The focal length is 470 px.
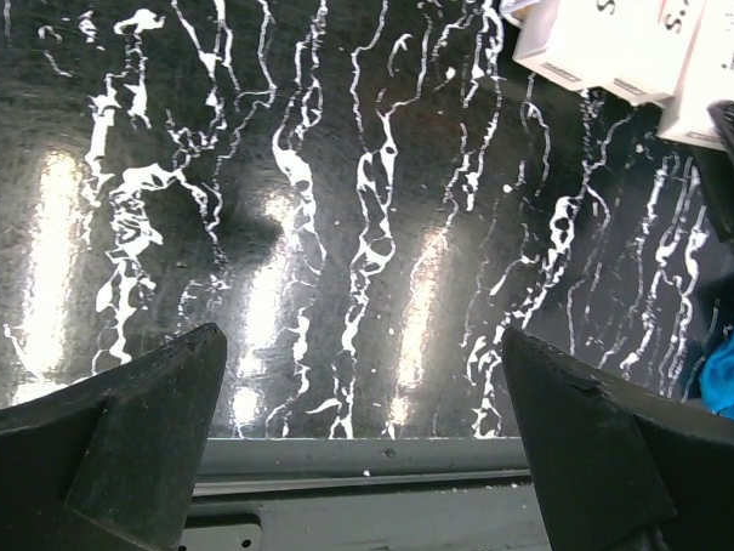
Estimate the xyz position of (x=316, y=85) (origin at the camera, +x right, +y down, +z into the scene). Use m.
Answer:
(-0.030, -0.111, 0.276)

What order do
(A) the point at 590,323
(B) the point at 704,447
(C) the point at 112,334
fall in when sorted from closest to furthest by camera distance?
(B) the point at 704,447 → (C) the point at 112,334 → (A) the point at 590,323

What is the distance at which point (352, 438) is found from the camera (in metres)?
0.33

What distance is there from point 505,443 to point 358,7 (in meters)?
0.35

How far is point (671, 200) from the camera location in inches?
16.16

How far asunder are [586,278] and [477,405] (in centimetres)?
14.0

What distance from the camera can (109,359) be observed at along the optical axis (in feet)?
0.86

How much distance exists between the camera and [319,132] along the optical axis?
282mm

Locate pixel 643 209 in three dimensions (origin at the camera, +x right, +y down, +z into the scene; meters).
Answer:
(0.237, -0.057, 0.399)

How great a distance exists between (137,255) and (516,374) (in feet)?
0.69

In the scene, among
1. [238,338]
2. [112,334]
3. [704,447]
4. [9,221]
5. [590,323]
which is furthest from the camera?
[590,323]

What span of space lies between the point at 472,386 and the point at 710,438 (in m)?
0.31

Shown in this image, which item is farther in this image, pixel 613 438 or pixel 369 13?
pixel 369 13

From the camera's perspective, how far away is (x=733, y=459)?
0.06 metres

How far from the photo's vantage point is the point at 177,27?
244 millimetres

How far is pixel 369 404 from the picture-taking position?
0.33 meters

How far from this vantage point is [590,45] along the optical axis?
0.29 m

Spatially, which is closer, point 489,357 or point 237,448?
point 237,448

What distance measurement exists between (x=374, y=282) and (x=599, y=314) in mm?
218

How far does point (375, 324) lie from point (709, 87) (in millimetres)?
272

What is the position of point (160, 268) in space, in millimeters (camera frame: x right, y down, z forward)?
(-115, -4, 264)

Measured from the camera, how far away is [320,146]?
0.932 feet
